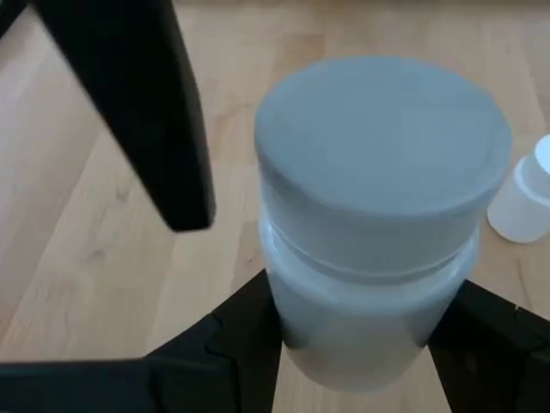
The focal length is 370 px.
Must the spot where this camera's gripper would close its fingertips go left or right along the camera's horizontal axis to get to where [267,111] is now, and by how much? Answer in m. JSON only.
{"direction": "left", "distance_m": 0.022}

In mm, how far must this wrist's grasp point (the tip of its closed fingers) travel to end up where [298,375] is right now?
133

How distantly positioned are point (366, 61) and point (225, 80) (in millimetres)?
313

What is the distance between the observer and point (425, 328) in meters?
0.067

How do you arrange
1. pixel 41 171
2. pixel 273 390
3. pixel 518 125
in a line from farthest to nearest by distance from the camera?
1. pixel 41 171
2. pixel 518 125
3. pixel 273 390

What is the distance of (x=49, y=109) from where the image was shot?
0.359m

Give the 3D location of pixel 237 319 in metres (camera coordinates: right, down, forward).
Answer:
(-0.007, 0.022, 0.072)

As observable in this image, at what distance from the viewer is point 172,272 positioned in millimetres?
260

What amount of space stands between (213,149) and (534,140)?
0.259m

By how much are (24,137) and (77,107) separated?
0.050m

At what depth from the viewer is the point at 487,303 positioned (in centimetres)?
7.2

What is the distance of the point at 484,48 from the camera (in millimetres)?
333

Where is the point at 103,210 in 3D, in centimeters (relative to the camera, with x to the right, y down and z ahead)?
(-12.9, 0.3, 29.5)

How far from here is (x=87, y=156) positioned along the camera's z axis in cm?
32.5

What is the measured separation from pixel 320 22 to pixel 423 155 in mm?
384

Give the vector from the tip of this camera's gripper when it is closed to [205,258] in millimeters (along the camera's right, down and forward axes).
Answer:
(-68, 16, 155)

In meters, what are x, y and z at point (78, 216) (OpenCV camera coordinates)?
(-0.147, 0.007, 0.295)

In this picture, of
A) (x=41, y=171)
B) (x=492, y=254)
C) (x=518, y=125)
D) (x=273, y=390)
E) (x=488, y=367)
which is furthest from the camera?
(x=41, y=171)

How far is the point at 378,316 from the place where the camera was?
0.055 metres

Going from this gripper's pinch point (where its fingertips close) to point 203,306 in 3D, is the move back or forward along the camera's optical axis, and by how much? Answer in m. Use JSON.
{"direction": "forward", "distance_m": 0.137}

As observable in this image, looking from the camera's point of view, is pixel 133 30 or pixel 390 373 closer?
pixel 133 30

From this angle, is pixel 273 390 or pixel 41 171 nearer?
pixel 273 390

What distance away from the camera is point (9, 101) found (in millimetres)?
372

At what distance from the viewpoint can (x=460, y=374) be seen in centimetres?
7.5

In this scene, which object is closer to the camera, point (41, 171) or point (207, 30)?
point (41, 171)

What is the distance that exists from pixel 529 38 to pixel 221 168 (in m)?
0.317
